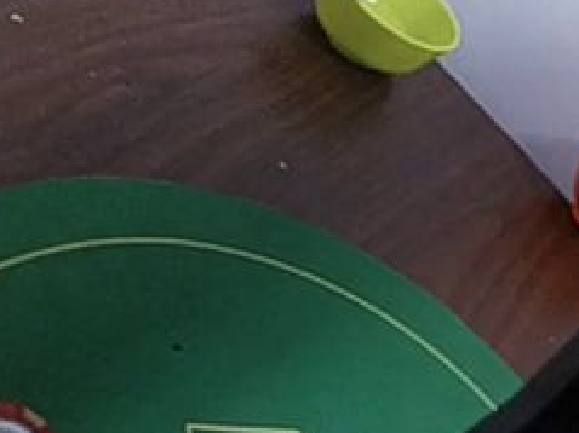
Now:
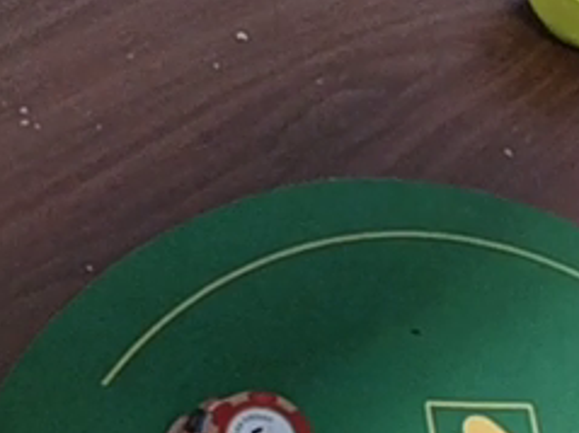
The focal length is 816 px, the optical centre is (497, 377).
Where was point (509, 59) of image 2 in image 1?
[291, 71]
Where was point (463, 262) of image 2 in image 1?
[231, 275]
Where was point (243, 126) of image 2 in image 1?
[7, 113]
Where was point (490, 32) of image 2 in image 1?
[274, 43]
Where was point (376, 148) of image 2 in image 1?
[146, 149]
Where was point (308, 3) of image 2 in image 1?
out of view
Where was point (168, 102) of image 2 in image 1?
out of view
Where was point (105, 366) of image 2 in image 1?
out of view
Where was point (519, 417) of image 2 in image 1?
out of view
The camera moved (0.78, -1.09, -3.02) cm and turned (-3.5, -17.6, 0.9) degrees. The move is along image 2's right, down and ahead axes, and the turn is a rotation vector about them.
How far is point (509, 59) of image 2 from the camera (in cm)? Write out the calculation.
Match in image 1: (291, 71)
Lens distortion: too large to triangulate
Depth by eye ≈ 52.4 cm
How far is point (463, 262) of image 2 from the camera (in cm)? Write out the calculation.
Match in image 1: (231, 275)
Lens distortion: too large to triangulate
Depth by eye ≈ 41.8 cm
